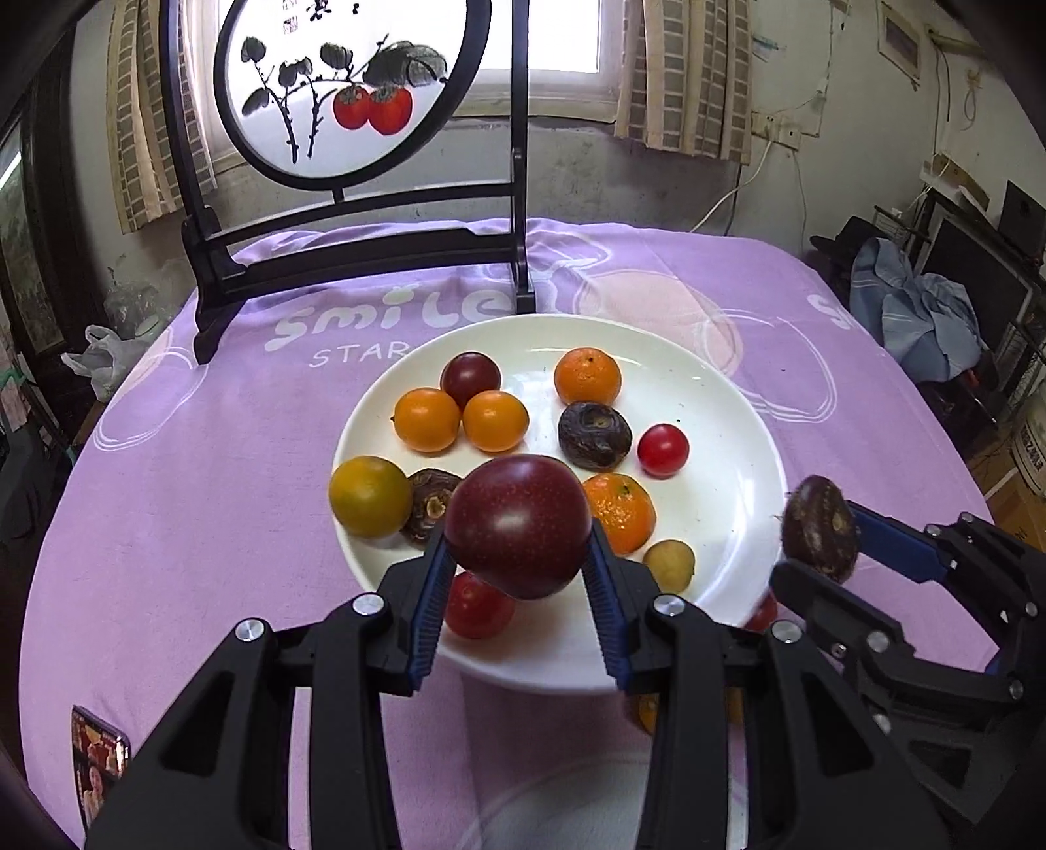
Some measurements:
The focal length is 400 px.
If the smooth dark-red fruit at x=520, y=527 stays put and the dark brown wrinkled fruit at x=821, y=527 is nudged sideways toward it, is the dark brown wrinkled fruit at x=821, y=527 nudged left or right? Return JSON.
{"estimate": "left"}
Counting objects from the left edge of the photo, would the dark brown wrinkled fruit at x=821, y=527 be counted before the smooth dark-red fruit at x=520, y=527? Return JSON.
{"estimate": "no"}
